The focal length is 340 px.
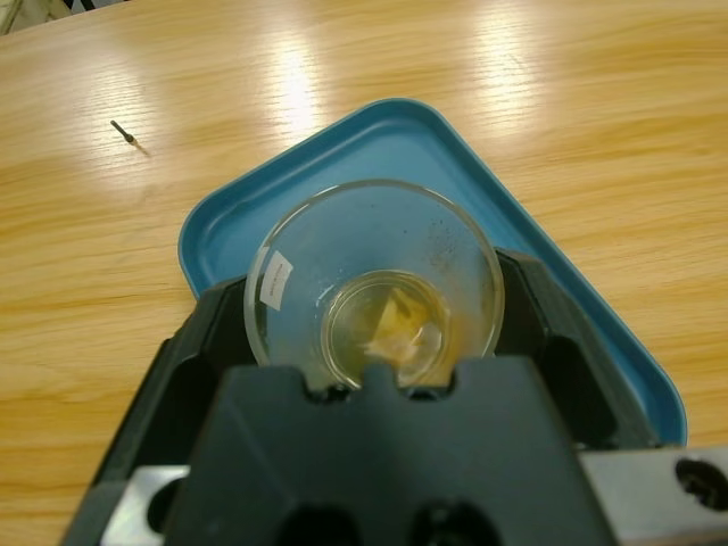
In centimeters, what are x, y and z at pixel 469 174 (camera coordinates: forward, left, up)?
(19.1, -5.5, 6.8)

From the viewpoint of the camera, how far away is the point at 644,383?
152 mm

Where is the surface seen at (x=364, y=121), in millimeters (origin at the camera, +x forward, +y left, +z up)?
(203, 4, 104)

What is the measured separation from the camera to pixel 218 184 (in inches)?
8.25

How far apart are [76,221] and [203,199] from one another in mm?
97

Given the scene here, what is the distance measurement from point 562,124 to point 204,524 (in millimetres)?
241

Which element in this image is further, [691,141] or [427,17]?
[427,17]

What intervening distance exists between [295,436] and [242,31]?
30.3 cm

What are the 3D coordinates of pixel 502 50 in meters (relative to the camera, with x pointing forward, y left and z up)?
(0.216, -0.084, 0.158)

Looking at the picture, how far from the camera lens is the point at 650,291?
0.166 meters

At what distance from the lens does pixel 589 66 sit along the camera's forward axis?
0.676 feet

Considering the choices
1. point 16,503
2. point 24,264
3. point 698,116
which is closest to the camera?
point 16,503

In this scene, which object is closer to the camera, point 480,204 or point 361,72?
point 480,204

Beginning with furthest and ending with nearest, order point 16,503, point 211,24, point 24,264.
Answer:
point 211,24, point 24,264, point 16,503

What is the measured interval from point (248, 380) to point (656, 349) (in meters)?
0.186

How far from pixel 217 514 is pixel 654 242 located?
0.217m

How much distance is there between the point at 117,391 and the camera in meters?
0.180

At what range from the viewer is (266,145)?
0.704 ft

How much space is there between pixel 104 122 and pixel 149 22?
0.099m

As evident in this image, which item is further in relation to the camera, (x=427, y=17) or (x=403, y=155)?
(x=427, y=17)

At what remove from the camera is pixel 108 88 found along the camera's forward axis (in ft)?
0.803

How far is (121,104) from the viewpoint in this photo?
23.9 centimetres

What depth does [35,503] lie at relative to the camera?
0.167 metres
